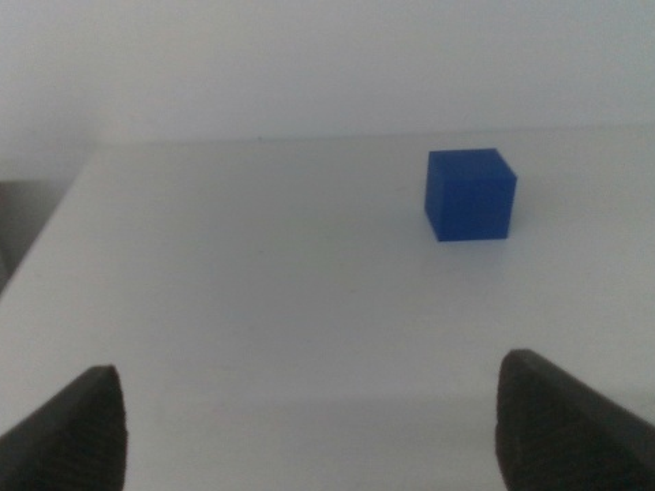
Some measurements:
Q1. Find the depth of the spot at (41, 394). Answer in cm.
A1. 34.0 cm.

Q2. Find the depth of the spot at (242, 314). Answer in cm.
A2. 39.9 cm.

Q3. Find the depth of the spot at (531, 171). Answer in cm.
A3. 56.7 cm.

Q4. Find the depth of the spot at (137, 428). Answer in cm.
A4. 31.9 cm.

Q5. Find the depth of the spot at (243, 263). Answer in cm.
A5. 44.9 cm.

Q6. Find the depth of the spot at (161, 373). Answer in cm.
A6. 35.4 cm.

